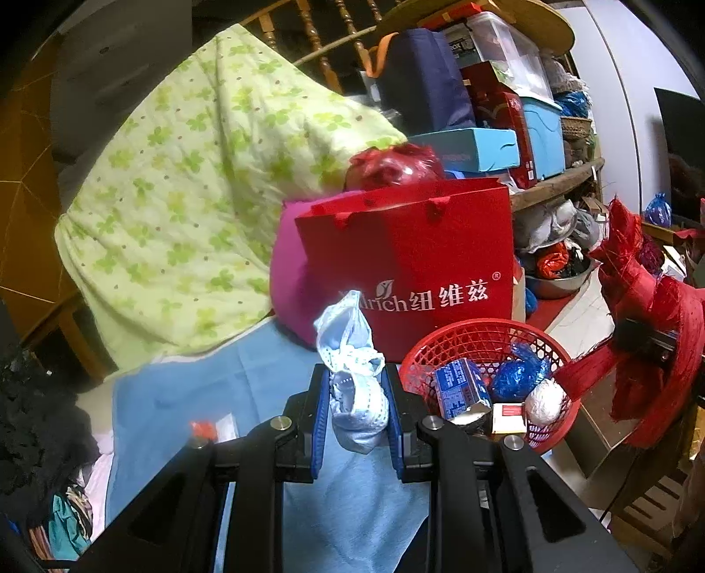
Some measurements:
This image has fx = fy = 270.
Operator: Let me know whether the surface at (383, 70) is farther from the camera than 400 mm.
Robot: Yes.
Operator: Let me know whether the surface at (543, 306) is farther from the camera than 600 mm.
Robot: Yes.
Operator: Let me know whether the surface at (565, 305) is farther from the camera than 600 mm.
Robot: Yes.
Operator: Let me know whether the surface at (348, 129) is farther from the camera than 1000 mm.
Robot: No.
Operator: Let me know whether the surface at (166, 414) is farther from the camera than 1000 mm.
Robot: No.
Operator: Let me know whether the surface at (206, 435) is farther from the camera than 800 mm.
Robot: No.
